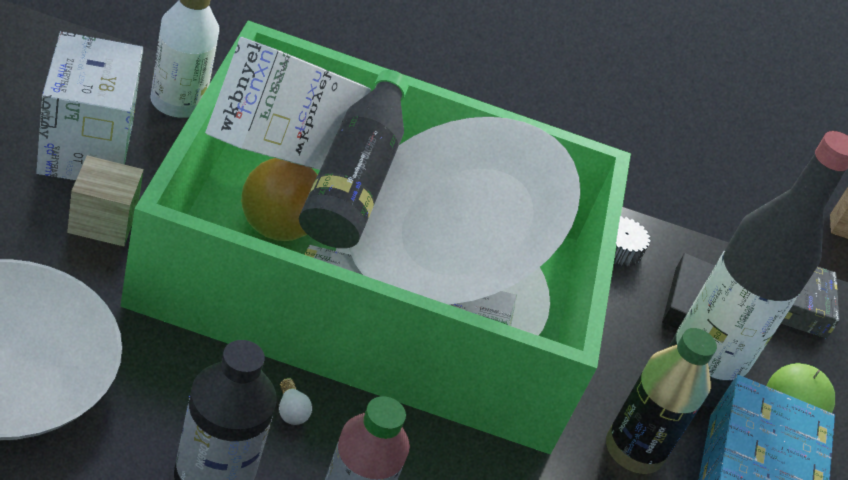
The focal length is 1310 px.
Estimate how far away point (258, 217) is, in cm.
121.2
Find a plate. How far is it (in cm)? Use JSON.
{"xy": [469, 209], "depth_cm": 118.4}
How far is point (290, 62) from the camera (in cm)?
110.0
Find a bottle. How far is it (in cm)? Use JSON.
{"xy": [227, 417], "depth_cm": 95.6}
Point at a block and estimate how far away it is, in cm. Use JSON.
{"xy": [104, 200], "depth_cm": 116.5}
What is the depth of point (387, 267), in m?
1.155
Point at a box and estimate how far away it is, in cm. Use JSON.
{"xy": [87, 104], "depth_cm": 118.2}
